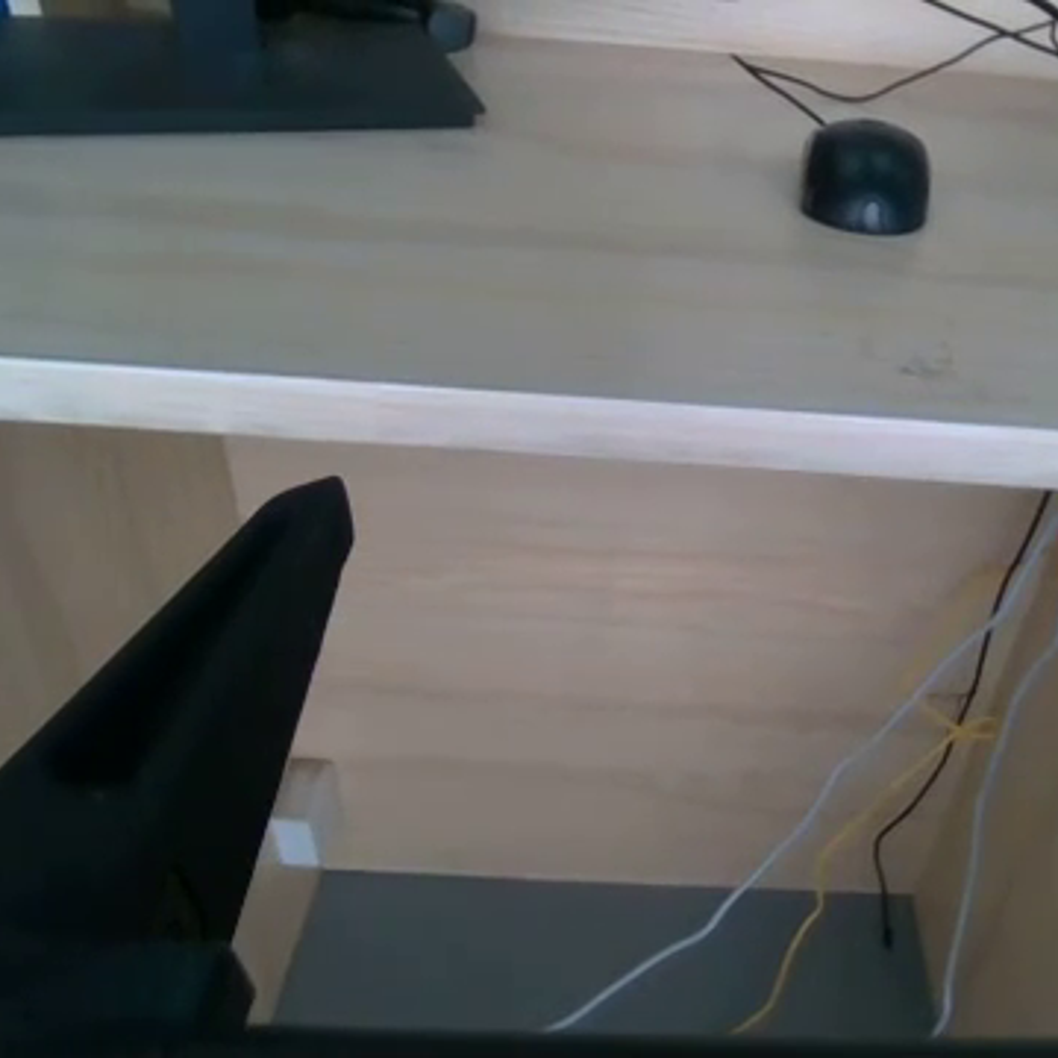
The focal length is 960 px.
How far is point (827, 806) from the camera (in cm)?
103.8
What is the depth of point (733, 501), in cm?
81.6
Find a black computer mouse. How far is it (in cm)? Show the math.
Pixel: (868, 160)
Edge pixels: (803, 177), (927, 177)
Size in pixels = 927 - 803 = 124 px
Real size ≈ 4.7 cm
Depth = focal length × real size / size in pixels = 960 × 4.7 / 124 = 36.4 cm
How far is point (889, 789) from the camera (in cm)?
101.5
